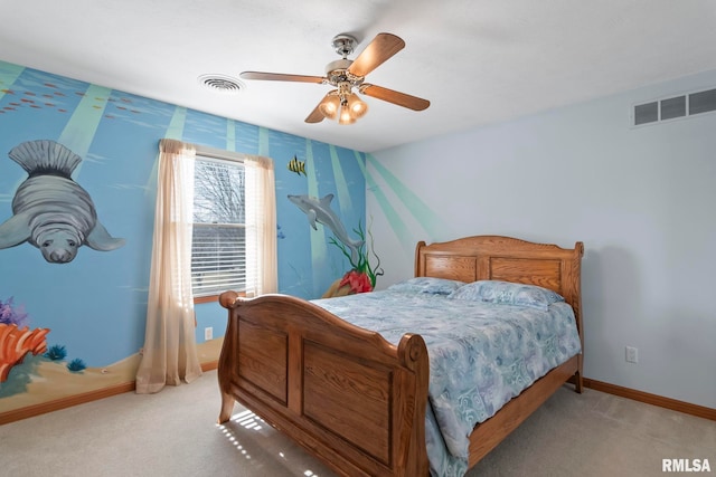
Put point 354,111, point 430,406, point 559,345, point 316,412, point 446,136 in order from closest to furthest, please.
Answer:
point 430,406 → point 316,412 → point 354,111 → point 559,345 → point 446,136

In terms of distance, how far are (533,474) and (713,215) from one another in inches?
90.2

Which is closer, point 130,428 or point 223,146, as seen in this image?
point 130,428

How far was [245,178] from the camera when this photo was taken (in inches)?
150

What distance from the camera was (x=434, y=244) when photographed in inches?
163

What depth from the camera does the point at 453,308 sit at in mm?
2779

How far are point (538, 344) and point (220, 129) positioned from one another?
3.47 metres

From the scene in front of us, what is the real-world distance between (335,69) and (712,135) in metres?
2.83

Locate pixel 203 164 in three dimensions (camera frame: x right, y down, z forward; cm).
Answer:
(-156, -75, 352)

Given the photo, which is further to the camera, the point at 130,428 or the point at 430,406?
the point at 130,428

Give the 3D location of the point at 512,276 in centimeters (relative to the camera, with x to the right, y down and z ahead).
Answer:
(152, 37, 341)

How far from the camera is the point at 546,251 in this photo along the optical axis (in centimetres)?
323

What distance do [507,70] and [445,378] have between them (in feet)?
7.33

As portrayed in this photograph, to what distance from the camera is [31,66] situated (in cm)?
257

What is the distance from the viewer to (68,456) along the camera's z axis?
2096mm

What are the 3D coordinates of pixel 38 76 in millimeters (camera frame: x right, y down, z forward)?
(-2396, -1217, 2615)

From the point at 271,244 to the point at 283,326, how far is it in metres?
1.93

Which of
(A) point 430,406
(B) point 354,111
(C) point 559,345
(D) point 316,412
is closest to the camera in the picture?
(A) point 430,406

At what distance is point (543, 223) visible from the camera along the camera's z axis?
11.1 feet

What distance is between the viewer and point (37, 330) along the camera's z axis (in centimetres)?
259

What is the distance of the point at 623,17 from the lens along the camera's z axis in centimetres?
195

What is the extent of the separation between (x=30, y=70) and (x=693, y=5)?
14.0 ft

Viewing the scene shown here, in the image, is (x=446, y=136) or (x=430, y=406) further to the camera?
(x=446, y=136)
